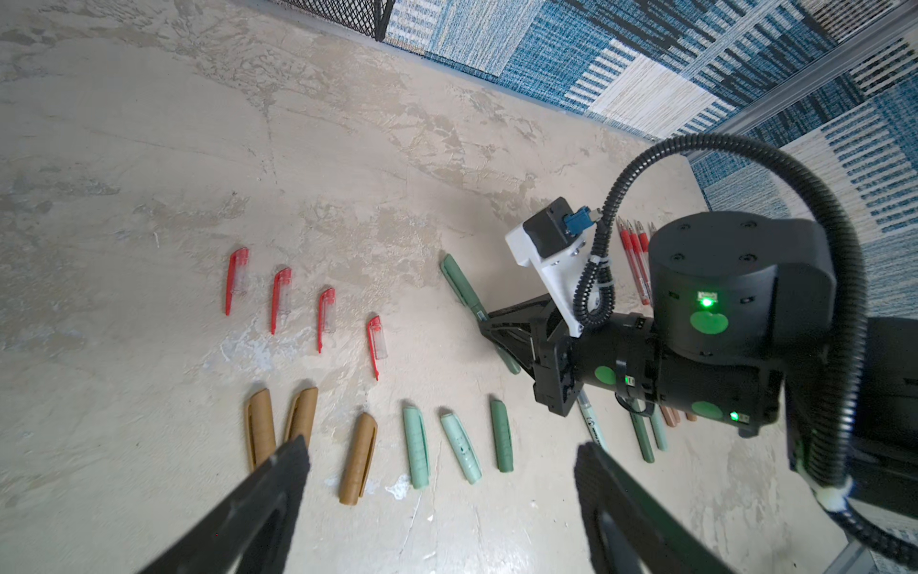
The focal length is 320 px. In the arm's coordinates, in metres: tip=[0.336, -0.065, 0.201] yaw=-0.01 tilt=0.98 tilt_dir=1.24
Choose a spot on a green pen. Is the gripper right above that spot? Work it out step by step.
Green pen: at (451, 270)
Where the gripper would land: (335, 449)
Offset right in the image ≈ 0.095 m
Offset up in the image ≈ 0.157 m
Image right, in the arm's axes = (cos(yaw), sin(yaw)) = (cos(-0.01), sin(-0.01)) = (1.000, -0.010)
Image up, in the arm's axes = (-sin(yaw), cos(yaw)) = (0.010, 1.000)
Move = offset right × image right + offset up × image up = 0.095 × (1.000, -0.010) + 0.157 × (0.010, 1.000) = (0.097, 0.156) m
New position = tip + move = (0.336, -0.065) + (0.097, 0.156) = (0.433, 0.091) m
Distance to move = √(0.097² + 0.156²) = 0.184 m
Lined up (within 0.02 m)? 0.184 ≥ 0.02, so no
